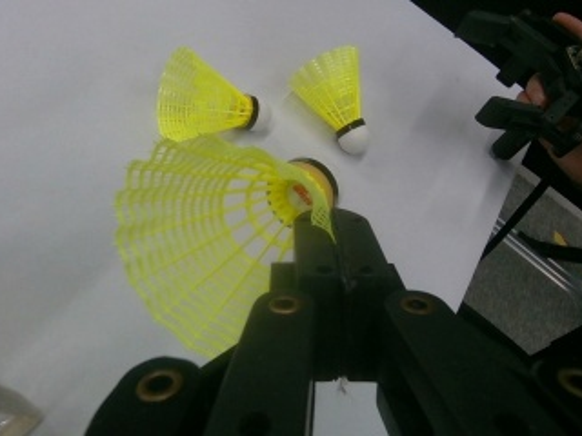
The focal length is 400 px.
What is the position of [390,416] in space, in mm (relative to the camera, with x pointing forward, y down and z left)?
(72, 37, -18)

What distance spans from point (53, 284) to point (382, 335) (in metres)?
0.21

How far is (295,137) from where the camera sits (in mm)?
331

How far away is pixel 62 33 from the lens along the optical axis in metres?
0.30

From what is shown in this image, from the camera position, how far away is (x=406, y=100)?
1.334 feet

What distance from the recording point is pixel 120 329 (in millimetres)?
219

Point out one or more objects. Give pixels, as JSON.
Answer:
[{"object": "mesh skirt", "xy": [195, 253]}]

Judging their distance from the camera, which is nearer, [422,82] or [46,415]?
[46,415]

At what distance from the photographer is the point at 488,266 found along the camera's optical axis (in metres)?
1.31

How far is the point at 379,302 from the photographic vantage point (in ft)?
0.26

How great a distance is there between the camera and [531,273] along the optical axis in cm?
136.6

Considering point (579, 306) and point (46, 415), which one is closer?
point (46, 415)

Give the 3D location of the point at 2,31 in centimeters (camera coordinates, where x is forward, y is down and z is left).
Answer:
(27.9, -13.3, 20.6)

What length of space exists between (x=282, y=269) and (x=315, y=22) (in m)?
0.39

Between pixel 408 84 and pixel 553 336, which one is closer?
pixel 408 84

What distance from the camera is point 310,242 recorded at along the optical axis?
0.343 ft

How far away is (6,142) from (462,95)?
1.421 ft

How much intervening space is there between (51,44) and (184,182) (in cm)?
21.2
